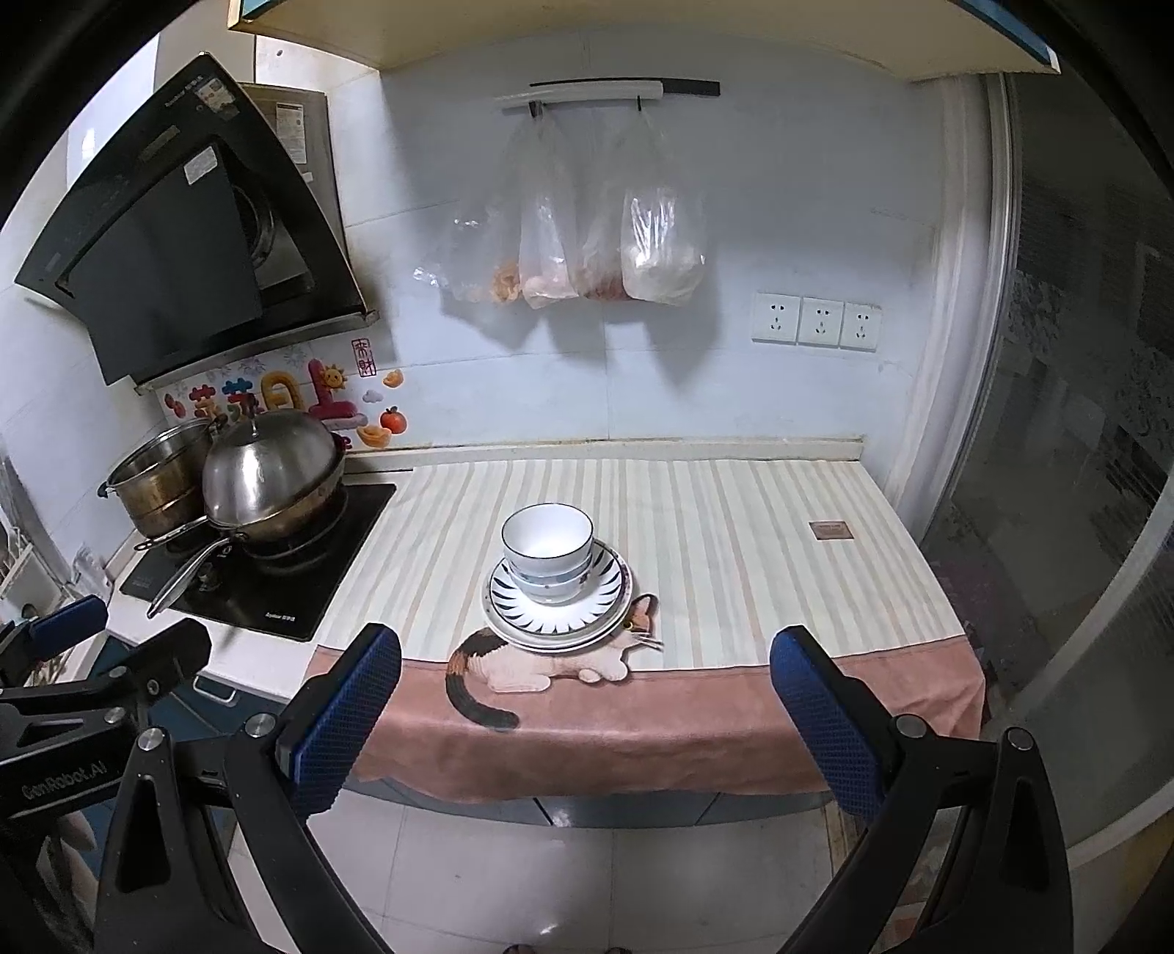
(1) If the stove at column 266, row 588 were pushed directly away from the small brown square at column 825, row 528, would it move to the left or right in the image?
Solution: left
(2) In a mirror-image copy of this photo, is the stove at column 266, row 588 to the right or left of the small brown square at column 825, row 528?
Solution: right
